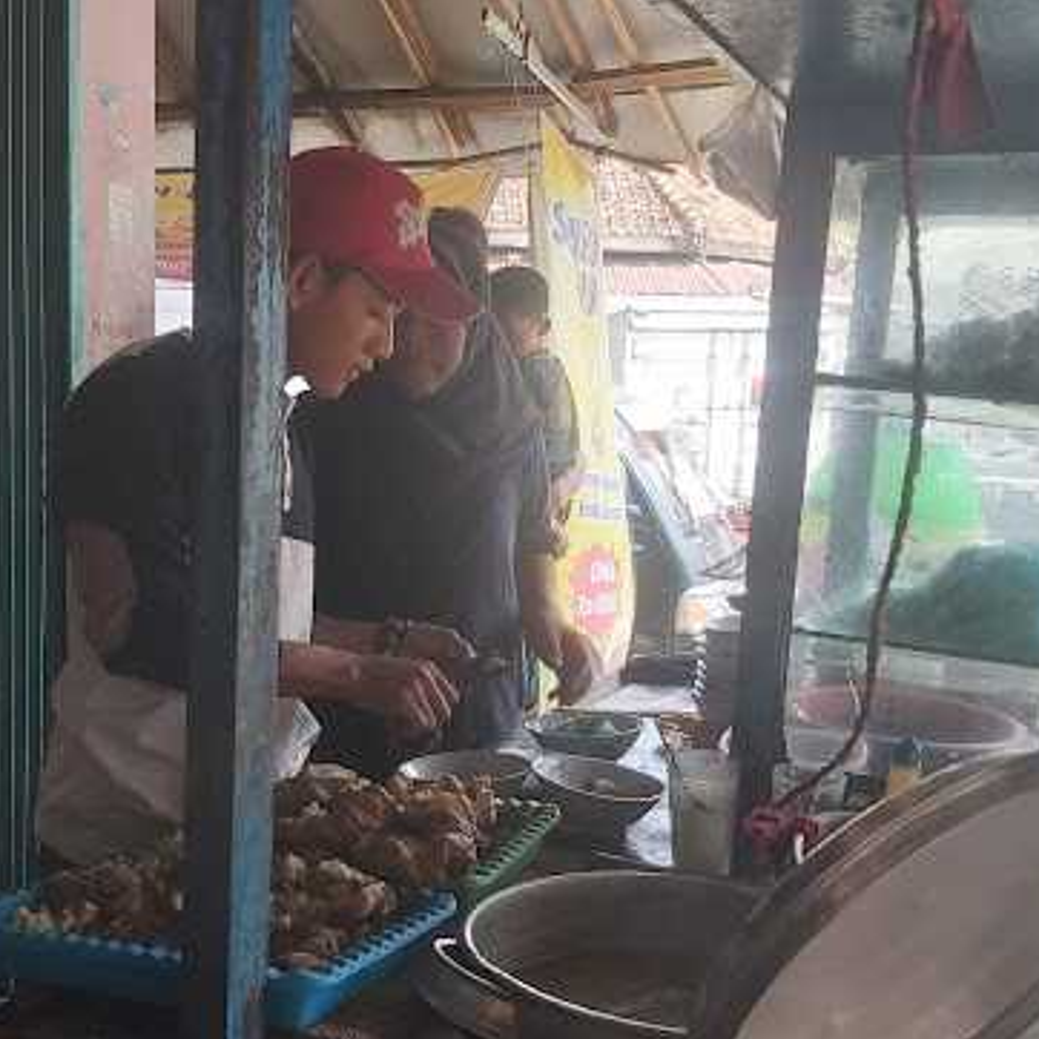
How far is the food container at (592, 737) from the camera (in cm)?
272.7
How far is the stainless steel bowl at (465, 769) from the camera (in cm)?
242.6
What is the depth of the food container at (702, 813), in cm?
206.2
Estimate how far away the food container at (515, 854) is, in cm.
195.7
